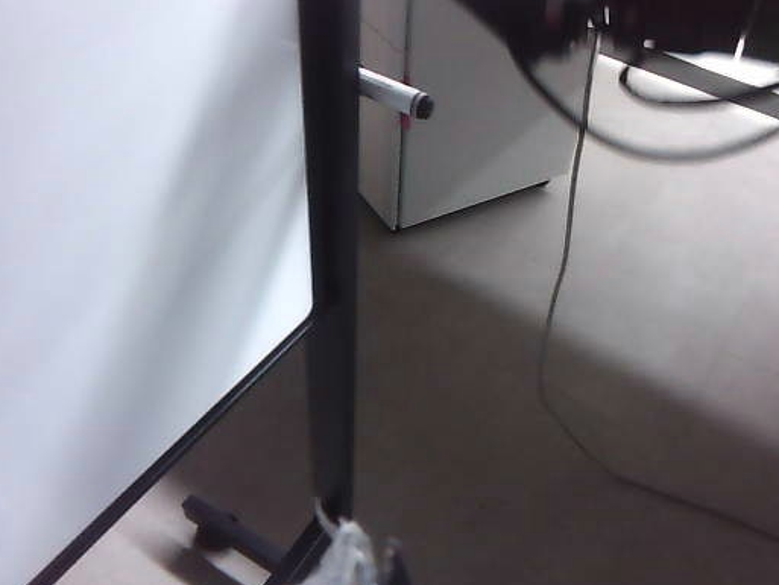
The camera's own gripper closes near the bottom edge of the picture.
1. Hey, is the marker pen at column 392, row 93 within 23 in of your fingertips right now?
A. No
B. Yes
B. Yes
